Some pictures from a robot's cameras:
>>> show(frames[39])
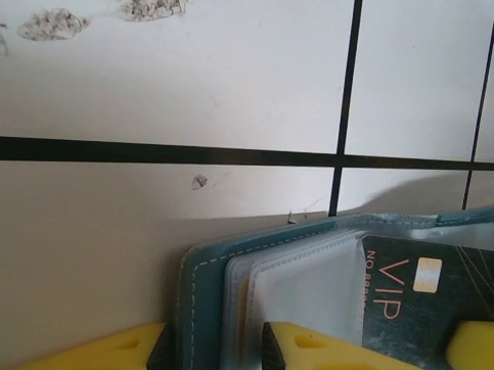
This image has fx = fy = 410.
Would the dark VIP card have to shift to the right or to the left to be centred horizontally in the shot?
left
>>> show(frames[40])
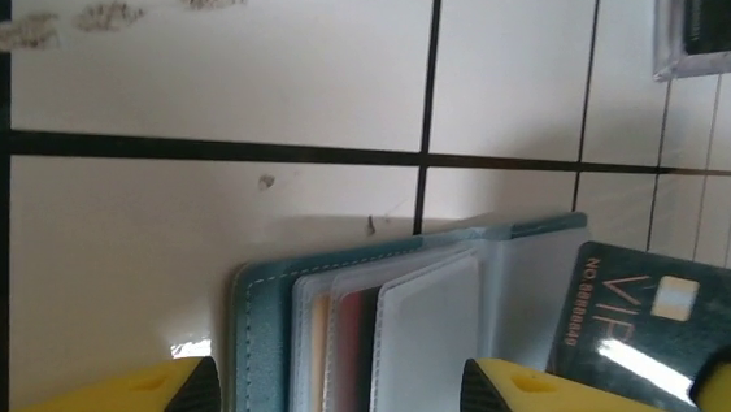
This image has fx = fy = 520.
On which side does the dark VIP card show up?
right
